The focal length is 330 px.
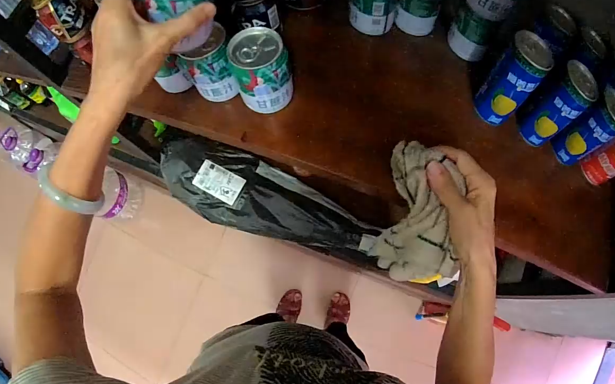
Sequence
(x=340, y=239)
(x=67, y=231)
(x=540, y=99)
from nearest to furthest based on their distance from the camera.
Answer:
(x=67, y=231), (x=540, y=99), (x=340, y=239)

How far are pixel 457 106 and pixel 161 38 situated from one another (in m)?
0.38

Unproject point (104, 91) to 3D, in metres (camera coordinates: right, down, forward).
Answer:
(-0.143, -0.075, 0.195)

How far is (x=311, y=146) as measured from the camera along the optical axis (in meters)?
0.41

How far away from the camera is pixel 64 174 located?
201 mm

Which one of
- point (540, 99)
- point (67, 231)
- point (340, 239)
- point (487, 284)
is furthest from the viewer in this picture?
point (340, 239)

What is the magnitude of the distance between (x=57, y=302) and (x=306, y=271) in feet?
3.78

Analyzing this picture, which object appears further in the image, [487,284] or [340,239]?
[340,239]

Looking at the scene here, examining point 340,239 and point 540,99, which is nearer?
point 540,99

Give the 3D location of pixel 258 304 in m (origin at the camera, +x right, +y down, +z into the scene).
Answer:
(-0.187, 0.452, 1.248)

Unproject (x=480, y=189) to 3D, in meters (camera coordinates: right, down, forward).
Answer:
(0.171, -0.003, 0.288)

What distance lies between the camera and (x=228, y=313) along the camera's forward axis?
122.5 centimetres

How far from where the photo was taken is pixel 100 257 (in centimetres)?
132.4

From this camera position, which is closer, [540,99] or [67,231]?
[67,231]

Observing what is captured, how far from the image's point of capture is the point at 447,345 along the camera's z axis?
339 mm

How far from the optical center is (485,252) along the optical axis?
0.929 feet

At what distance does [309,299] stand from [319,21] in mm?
1087

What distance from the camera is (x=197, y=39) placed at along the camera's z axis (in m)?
0.28

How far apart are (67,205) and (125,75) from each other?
0.12 m

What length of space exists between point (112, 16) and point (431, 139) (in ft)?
1.26

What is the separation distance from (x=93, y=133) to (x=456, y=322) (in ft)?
1.32

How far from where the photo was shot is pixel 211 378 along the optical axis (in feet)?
0.75

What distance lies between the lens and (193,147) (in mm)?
854
